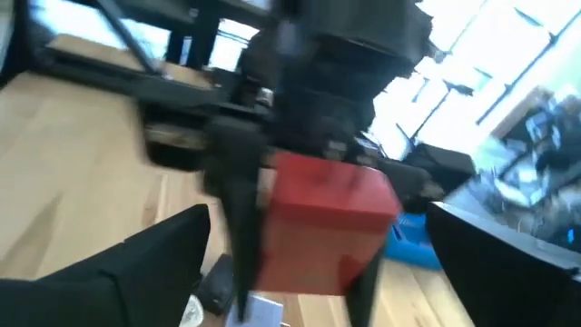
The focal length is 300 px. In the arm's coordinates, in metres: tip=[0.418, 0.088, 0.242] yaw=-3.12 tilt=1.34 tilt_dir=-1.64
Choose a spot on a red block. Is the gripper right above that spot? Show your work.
Red block: pixel (326, 226)
Going straight down, the gripper lands at: (324, 213)
Error right in the picture ≈ 0.000 m
Error up in the picture ≈ -0.005 m
Picture right, in the arm's axes = (cos(yaw), sin(yaw)) = (cos(-3.12), sin(-3.12)) = (-1.000, -0.022)
Picture up, in the arm's axes = (-sin(yaw), cos(yaw)) = (0.022, -1.000)
Move = error right × picture right + error up × picture up = 0.000 × (-1.000, -0.022) + (-0.005) × (0.022, -1.000) = (0.000, 0.005) m
Goal = tip + move = (0.418, 0.088) + (0.000, 0.005) = (0.418, 0.093) m
Distance to move = √(0.000² + 0.005²) = 0.005 m
Lined up (within 0.02 m)? 0.005 < 0.02, so yes
